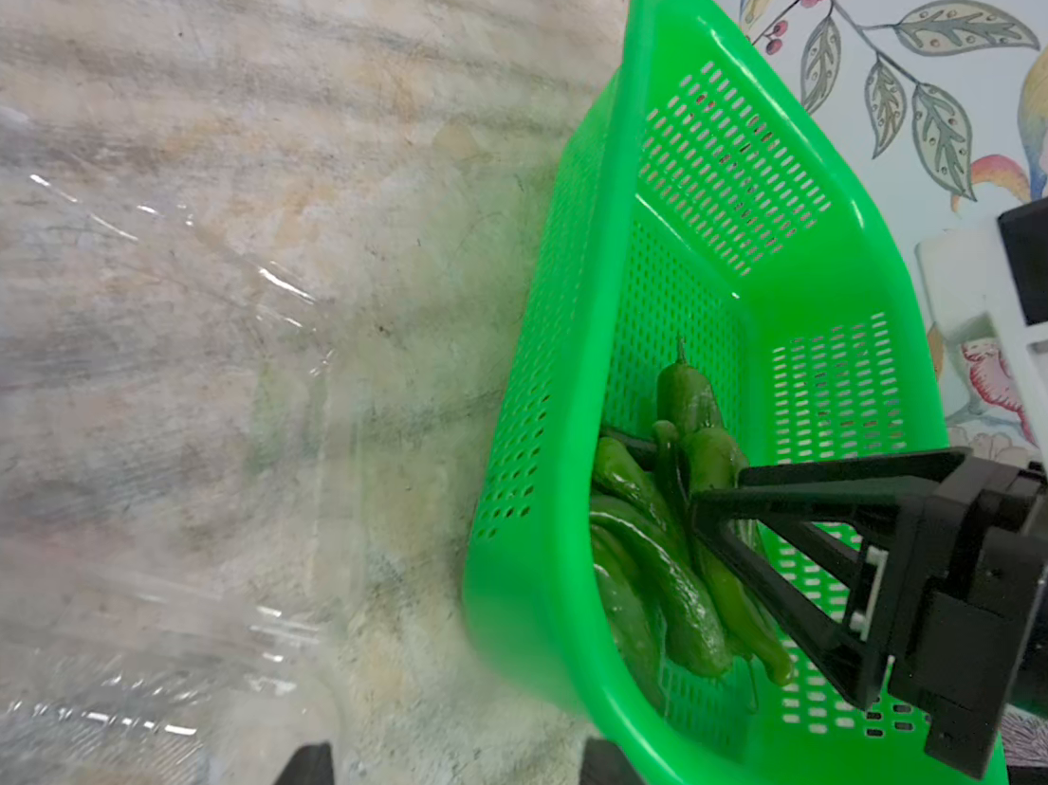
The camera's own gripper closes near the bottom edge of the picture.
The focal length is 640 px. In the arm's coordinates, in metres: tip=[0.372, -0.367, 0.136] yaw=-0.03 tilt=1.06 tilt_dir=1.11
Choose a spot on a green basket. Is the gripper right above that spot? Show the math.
Green basket: pixel (720, 239)
Spot straight below the gripper: (210, 765)
Gap right in the image ~ 0.286 m
Gap up in the image ~ 0.297 m
Image right, in the arm's axes = (cos(yaw), sin(yaw)) = (cos(-0.03), sin(-0.03)) = (1.000, -0.030)
Image up, in the arm's axes = (-sin(yaw), cos(yaw)) = (0.030, 1.000)
Move = gap right * image right + gap up * image up = 0.286 * (1.000, -0.030) + 0.297 * (0.030, 1.000) = (0.295, 0.288) m
Target = tip + move = (0.372, -0.367) + (0.295, 0.288) = (0.667, -0.079) m
Length of the move = sqrt(0.295**2 + 0.288**2) = 0.412 m
Lined up (within 0.02 m)? 0.412 >= 0.02, so no
